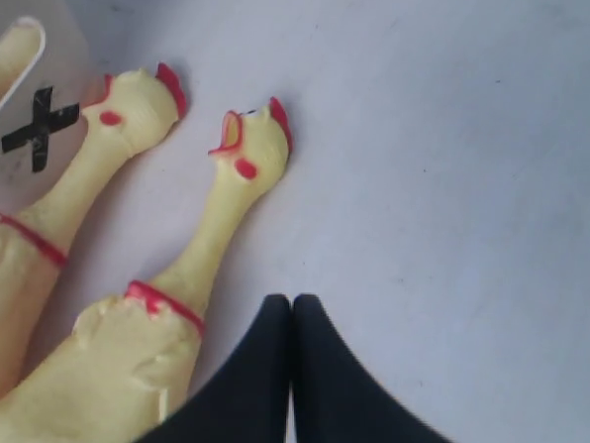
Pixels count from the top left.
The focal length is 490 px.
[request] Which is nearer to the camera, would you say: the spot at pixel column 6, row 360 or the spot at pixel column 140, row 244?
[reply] the spot at pixel column 6, row 360
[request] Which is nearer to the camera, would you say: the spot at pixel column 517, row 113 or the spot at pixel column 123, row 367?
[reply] the spot at pixel column 123, row 367
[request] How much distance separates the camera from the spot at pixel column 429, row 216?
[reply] 12.8 in
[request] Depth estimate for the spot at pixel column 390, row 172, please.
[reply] 13.4 in
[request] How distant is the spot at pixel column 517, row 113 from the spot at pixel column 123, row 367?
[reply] 11.9 in
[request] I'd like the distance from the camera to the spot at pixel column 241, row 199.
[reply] 11.9 in
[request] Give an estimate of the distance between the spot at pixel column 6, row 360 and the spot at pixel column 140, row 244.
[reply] 4.0 in
